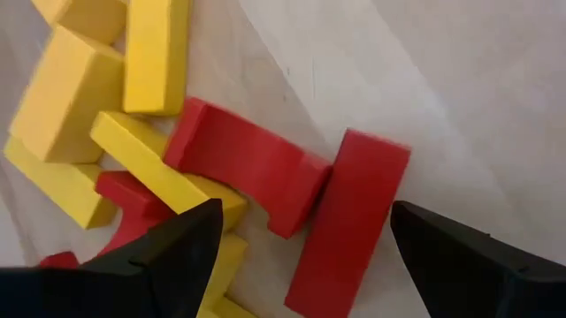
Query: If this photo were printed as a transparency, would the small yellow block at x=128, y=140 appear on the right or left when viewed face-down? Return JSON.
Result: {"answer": "right"}
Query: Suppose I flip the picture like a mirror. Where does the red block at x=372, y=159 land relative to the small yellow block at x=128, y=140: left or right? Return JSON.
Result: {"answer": "left"}
